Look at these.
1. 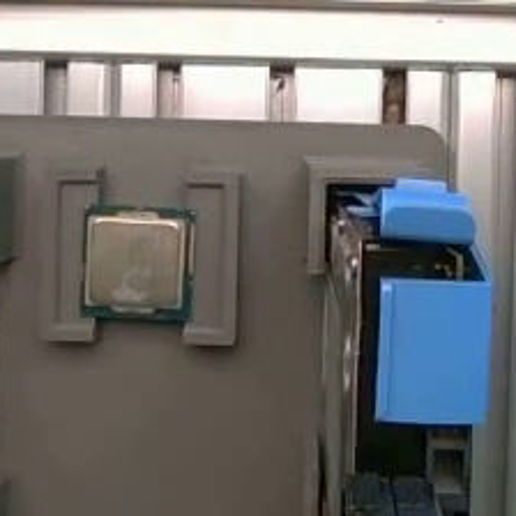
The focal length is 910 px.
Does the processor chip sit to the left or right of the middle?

left

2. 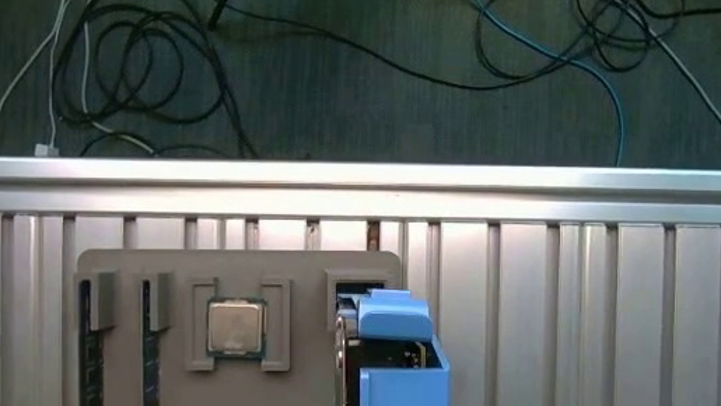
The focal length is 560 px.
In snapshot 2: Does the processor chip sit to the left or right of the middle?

left

